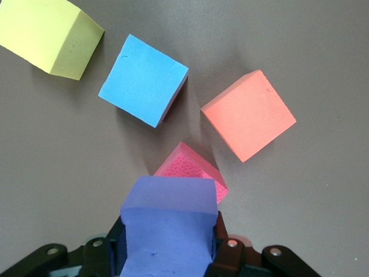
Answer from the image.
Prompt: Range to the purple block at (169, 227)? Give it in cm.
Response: About 13.3 centimetres

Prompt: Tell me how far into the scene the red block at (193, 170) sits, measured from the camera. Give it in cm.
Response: About 21.8 centimetres

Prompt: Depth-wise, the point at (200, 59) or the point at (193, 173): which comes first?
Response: The point at (193, 173)

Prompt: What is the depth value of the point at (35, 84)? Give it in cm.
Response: About 26.7 centimetres

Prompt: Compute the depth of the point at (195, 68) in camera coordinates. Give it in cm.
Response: About 26.4 centimetres

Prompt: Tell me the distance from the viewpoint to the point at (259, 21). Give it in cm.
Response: About 25.6 centimetres

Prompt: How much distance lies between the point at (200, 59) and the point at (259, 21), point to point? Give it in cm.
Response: About 7.6 centimetres

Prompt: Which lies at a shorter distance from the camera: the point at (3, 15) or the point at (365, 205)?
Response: The point at (3, 15)

